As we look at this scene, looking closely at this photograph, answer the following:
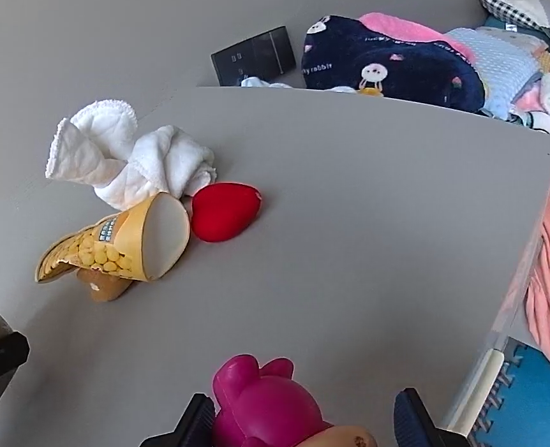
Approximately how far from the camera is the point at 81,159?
0.23 metres

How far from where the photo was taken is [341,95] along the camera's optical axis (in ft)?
1.30

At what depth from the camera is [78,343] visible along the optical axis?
0.695ft

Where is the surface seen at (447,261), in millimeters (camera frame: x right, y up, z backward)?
(91, -18, -192)

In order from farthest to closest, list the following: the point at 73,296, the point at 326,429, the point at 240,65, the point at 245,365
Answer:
1. the point at 240,65
2. the point at 73,296
3. the point at 245,365
4. the point at 326,429

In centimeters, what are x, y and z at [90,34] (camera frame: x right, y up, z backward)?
(-23.6, 25.5, -42.4)

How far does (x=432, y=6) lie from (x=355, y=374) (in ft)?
4.14

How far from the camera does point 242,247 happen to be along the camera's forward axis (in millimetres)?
240

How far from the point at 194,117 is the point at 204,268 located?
0.28 metres

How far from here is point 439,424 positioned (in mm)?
129

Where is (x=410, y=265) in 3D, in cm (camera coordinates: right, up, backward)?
(7.1, -2.1, -19.6)

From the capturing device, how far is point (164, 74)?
0.53m

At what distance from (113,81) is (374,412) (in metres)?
0.50

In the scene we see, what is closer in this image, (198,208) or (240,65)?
(198,208)

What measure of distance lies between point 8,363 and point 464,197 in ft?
0.94

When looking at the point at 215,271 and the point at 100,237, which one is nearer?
the point at 100,237

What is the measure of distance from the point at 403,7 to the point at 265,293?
3.380ft

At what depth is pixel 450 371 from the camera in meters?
0.14

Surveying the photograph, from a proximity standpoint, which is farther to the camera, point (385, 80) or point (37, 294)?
point (385, 80)

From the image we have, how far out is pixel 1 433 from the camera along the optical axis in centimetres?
17.1

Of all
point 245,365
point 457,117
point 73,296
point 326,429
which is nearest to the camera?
point 326,429

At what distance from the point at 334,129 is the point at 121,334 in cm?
23.7

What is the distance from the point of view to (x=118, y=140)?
10.13 inches
